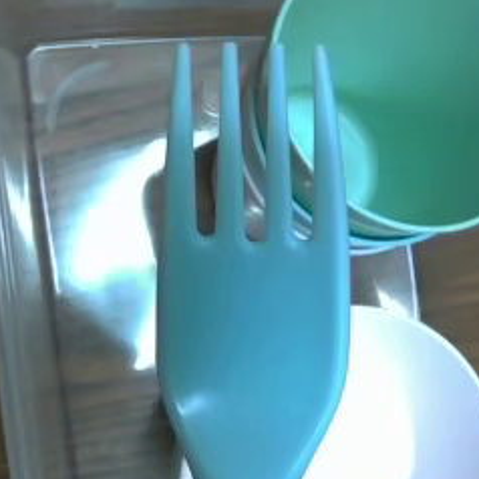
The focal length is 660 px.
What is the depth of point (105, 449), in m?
0.26
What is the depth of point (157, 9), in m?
0.28
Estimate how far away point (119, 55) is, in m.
0.27
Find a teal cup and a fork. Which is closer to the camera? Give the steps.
Teal cup: pixel (413, 21), depth ≈ 19.6 cm
Fork: pixel (252, 314), depth ≈ 9.5 cm
Depths: 9.5 < 19.6
Closer: fork
